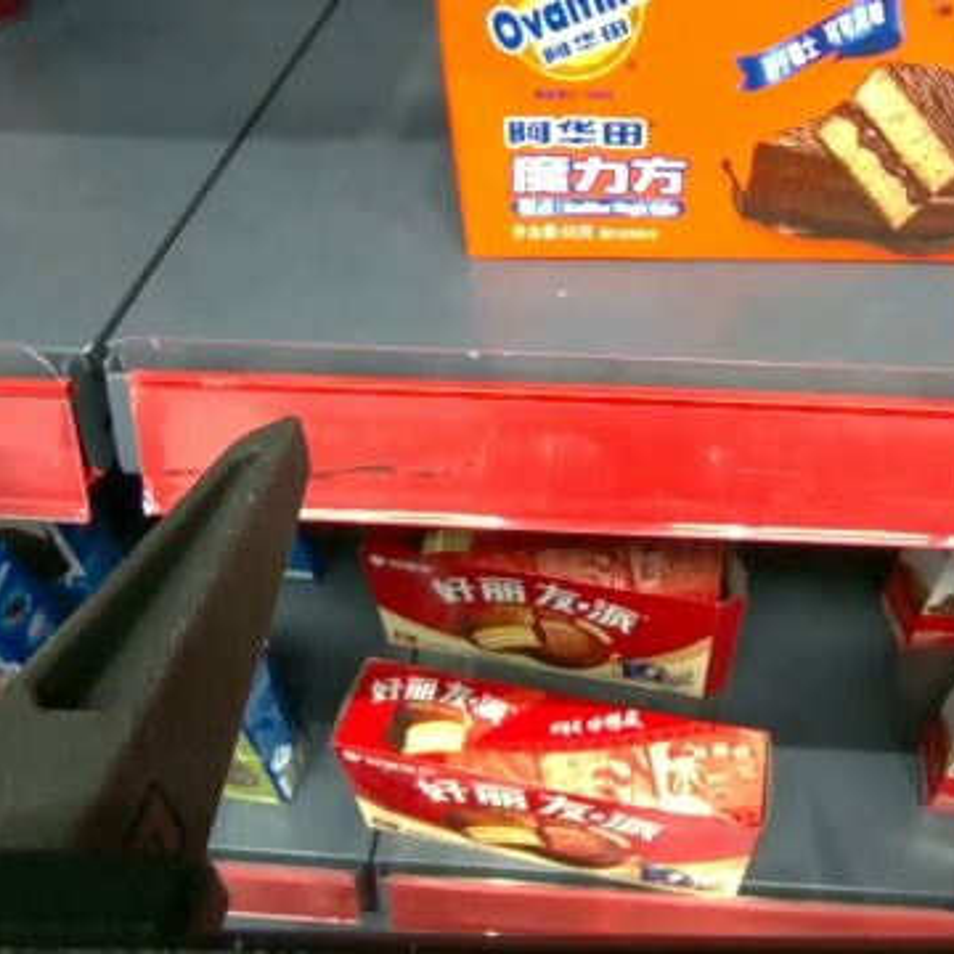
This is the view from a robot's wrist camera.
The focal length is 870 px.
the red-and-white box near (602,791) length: 24.1 centimetres
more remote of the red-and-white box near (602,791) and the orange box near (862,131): the red-and-white box
